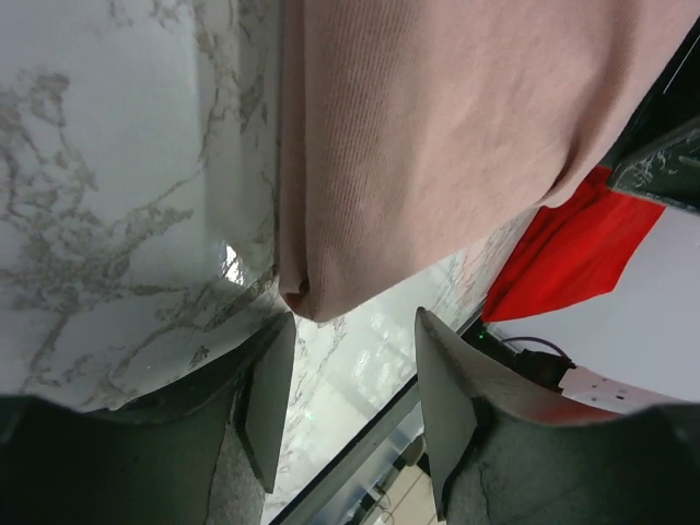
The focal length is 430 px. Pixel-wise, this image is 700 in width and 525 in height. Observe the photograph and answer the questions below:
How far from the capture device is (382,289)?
123mm

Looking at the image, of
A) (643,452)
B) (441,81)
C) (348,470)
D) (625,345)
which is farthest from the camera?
(625,345)

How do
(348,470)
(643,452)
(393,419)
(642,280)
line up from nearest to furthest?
(643,452) < (348,470) < (393,419) < (642,280)

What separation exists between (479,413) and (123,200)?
72 millimetres

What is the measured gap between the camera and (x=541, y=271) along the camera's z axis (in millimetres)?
488

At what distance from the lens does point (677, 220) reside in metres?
0.649

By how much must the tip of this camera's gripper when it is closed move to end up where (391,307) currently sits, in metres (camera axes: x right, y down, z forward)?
(0.022, 0.007, 0.099)

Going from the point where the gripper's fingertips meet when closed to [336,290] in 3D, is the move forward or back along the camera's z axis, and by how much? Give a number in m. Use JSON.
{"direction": "back", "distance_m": 0.040}

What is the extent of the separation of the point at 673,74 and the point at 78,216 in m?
0.306

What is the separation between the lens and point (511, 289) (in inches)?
19.80

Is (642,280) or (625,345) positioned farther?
(625,345)

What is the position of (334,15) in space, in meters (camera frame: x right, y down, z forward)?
(-0.003, -0.039, 0.067)

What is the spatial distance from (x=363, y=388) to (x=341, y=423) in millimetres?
38

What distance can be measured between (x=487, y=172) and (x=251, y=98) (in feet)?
0.235

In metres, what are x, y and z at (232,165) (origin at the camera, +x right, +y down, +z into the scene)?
(-0.026, -0.021, 0.091)

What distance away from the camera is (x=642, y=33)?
0.115 m

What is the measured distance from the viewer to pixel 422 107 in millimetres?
83

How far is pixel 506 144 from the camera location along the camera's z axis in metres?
0.121

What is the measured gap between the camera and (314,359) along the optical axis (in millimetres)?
199

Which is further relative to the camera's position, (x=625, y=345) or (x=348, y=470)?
(x=625, y=345)

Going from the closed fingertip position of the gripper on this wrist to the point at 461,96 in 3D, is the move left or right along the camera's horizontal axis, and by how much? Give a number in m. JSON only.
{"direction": "right", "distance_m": 0.025}

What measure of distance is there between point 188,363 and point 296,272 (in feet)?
0.136

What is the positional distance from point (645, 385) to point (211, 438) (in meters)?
0.886

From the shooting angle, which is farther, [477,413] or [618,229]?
[618,229]

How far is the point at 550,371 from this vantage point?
544 mm

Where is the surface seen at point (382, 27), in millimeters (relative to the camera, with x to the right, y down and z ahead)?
(4, -37, 67)

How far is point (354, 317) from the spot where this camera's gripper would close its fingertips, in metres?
0.059
